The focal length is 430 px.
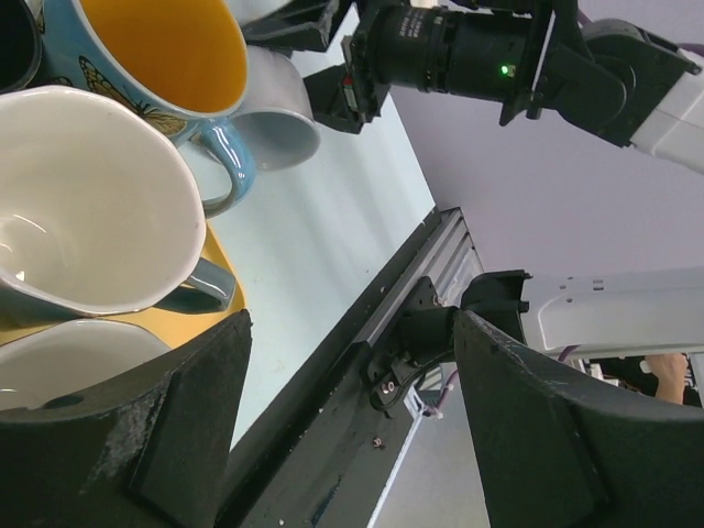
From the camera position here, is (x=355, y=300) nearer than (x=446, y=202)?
Yes

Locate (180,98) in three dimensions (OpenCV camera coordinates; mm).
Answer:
(-101, -98, 247)

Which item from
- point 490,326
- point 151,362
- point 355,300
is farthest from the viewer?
point 355,300

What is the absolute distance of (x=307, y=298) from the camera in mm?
397

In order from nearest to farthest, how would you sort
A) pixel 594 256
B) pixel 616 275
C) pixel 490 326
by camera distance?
pixel 490 326 < pixel 616 275 < pixel 594 256

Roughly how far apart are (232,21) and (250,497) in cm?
30.6

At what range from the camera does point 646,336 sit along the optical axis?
361mm

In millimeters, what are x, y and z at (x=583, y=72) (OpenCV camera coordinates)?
(140, -120, 261)

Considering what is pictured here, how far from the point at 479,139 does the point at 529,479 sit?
654mm

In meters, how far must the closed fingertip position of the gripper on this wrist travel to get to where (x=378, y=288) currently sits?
0.364

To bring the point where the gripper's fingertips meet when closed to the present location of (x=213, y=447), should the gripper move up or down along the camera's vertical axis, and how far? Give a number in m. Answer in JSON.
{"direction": "down", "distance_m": 0.029}

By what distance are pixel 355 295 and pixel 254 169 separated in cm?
24.5

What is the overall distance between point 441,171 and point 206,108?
55.0 centimetres

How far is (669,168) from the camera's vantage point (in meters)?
0.583

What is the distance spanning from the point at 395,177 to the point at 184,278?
0.446 metres

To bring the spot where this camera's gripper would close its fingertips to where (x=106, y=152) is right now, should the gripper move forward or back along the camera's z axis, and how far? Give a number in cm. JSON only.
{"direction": "forward", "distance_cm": 2.8}

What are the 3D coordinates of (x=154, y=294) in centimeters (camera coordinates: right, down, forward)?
(-7.5, 1.0, 15.9)

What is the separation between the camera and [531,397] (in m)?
0.083

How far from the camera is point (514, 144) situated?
653mm

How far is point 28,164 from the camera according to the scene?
17.6 centimetres

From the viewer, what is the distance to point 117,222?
7.99 inches

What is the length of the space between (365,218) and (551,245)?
1.223ft

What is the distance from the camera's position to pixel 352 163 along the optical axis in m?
0.502

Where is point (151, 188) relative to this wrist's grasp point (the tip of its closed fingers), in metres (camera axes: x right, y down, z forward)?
(-0.087, -0.052, 0.037)

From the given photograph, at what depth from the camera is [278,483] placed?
1.073 feet

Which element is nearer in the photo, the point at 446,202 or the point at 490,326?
the point at 490,326

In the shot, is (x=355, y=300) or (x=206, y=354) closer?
(x=206, y=354)
